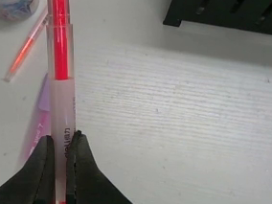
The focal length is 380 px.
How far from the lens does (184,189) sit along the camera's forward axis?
397 millimetres

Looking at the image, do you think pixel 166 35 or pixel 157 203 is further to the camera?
pixel 166 35

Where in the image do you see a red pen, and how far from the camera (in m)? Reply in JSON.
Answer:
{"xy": [57, 35], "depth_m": 0.128}

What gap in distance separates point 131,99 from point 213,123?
0.090 meters

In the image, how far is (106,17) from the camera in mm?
441

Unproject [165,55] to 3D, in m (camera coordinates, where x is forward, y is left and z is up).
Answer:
(0.436, -0.032, 0.053)

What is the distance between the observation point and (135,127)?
0.409m

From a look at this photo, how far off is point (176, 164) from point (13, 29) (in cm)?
23.6

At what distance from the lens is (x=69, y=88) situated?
0.446 feet

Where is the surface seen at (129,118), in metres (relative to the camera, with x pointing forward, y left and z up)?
(0.411, 0.008, -0.017)

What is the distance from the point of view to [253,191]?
40.4 cm

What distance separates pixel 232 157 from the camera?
412 millimetres

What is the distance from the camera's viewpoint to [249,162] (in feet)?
1.354

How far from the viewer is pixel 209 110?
0.424 metres

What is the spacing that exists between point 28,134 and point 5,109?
38 mm

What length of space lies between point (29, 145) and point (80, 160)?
0.969 feet

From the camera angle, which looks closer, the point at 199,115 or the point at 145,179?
the point at 145,179
